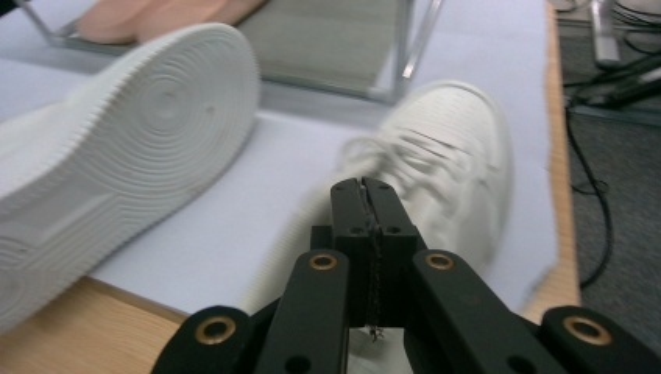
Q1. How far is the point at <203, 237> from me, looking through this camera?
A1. 0.257 meters

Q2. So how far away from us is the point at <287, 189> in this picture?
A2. 0.275 meters

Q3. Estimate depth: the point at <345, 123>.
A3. 0.312 meters

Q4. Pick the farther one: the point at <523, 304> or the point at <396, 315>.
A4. the point at <523, 304>

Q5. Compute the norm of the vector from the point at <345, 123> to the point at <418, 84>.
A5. 0.088 meters

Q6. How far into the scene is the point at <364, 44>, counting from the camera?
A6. 0.380 meters

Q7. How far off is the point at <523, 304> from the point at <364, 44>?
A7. 0.301 meters

